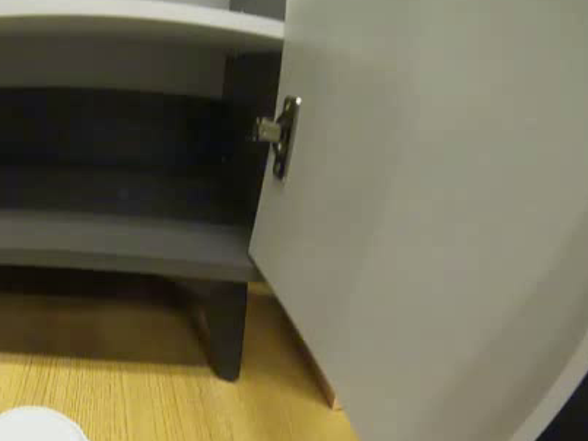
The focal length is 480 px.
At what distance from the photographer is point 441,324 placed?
0.160 metres

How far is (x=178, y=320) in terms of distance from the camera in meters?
0.427

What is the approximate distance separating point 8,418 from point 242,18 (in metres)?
0.366

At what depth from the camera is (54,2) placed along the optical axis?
29.2 cm

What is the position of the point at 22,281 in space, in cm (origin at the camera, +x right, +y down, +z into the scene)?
(-27.7, 6.4, 41.5)

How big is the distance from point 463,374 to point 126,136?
22.90 inches

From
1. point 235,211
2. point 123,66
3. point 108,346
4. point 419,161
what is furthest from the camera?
point 123,66

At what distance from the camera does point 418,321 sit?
17.2cm

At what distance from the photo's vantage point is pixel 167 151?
0.643 m

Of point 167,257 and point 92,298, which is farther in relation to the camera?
point 92,298

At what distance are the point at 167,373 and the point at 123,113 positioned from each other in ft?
1.396

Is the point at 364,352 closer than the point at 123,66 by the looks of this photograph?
Yes

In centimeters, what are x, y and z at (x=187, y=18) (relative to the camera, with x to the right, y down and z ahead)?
(-5.8, -18.1, 33.1)

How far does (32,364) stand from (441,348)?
0.998ft

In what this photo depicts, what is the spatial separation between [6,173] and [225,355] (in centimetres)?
34.7

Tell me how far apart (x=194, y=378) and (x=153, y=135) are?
16.40 inches

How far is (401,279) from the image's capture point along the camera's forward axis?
0.610 feet

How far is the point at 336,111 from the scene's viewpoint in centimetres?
25.3

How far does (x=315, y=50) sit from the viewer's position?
27.8 centimetres

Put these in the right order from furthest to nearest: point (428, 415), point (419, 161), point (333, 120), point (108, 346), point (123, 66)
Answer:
point (123, 66)
point (108, 346)
point (333, 120)
point (419, 161)
point (428, 415)

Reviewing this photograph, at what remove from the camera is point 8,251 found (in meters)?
0.264

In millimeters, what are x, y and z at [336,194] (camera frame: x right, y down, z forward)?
(23, -16, 245)
